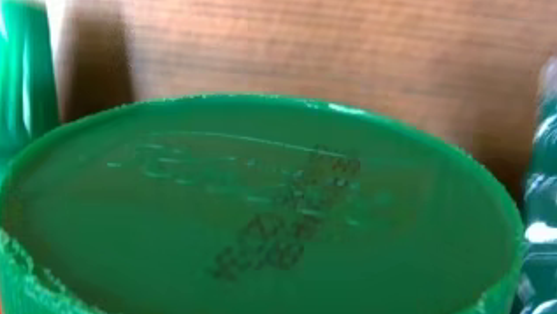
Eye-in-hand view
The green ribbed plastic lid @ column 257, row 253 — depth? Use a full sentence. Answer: The green ribbed plastic lid @ column 257, row 253 sits 0.063 meters from the camera.
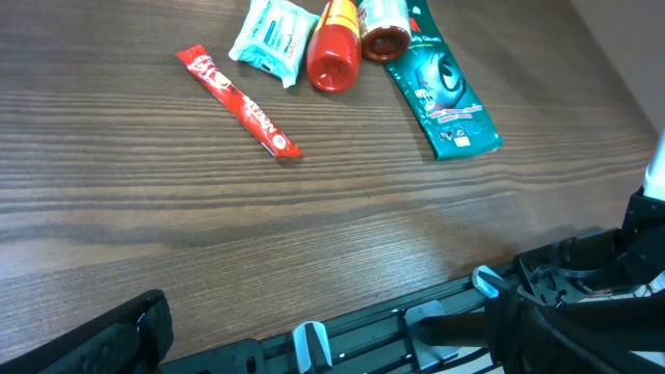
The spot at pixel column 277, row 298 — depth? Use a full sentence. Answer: The spot at pixel column 277, row 298 sits 0.288 meters from the camera.
